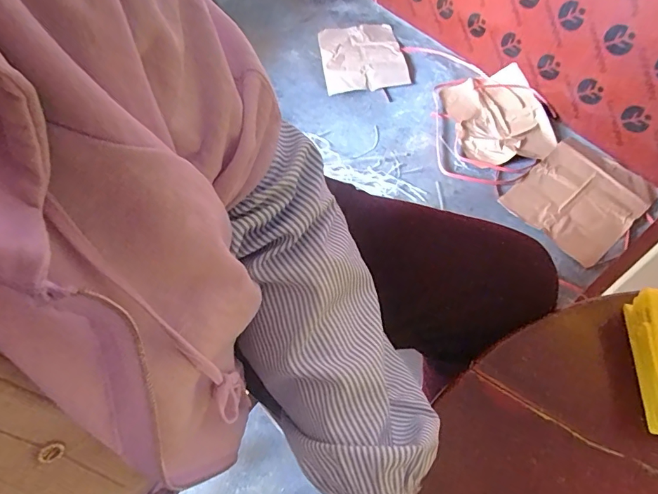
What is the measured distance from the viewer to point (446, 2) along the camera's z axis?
140.9 centimetres

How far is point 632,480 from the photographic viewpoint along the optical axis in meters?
0.349

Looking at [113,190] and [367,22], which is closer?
[113,190]

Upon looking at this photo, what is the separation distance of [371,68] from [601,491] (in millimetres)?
1347

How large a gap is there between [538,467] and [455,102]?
1162 millimetres

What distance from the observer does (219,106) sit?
0.734ft

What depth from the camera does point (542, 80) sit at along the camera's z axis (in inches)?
50.41

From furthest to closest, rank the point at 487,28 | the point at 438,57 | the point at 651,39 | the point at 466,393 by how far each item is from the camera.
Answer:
the point at 438,57, the point at 487,28, the point at 651,39, the point at 466,393

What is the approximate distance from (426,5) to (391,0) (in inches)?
6.83

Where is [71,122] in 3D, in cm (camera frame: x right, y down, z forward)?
(-9.0, -4.3, 15.2)

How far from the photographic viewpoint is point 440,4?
1429mm

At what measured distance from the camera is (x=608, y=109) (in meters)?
1.169

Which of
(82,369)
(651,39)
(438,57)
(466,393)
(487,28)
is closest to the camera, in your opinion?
(82,369)

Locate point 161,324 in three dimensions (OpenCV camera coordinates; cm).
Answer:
(-7.8, 3.6, 20.3)

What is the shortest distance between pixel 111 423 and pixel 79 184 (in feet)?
0.358

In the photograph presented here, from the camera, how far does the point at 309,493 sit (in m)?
0.788

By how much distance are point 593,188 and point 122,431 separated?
125.5cm

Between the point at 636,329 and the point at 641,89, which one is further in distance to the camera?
the point at 641,89

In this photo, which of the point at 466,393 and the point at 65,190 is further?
the point at 466,393

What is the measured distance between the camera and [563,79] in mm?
1228

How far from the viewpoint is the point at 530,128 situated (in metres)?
1.268

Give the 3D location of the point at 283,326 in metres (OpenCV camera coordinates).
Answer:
(-0.031, 0.055, 0.299)

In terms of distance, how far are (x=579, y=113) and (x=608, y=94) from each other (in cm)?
9.1
